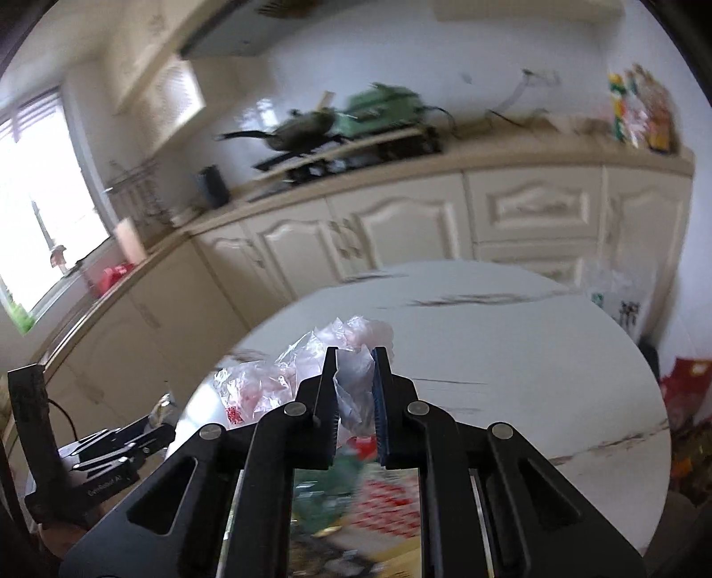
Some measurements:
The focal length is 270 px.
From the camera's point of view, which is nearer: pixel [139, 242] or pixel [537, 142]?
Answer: pixel [537, 142]
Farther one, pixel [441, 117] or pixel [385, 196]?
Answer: pixel [441, 117]
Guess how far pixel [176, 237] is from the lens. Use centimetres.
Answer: 119.2
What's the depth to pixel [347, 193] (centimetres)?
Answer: 82.8
